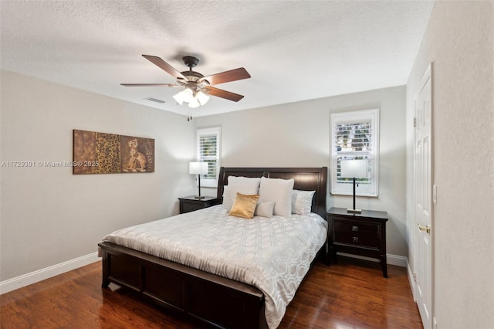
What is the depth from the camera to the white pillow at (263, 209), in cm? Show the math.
Edge pixels: (255, 209), (273, 209)
Real size across the line of sight ≈ 26.4 cm
Apparent size = 273 - 255 = 18 px
Focal length ≈ 230 px
Distance from the camera = focal length · real size / apparent size = 230 · 26.4 / 18 = 337.3 cm
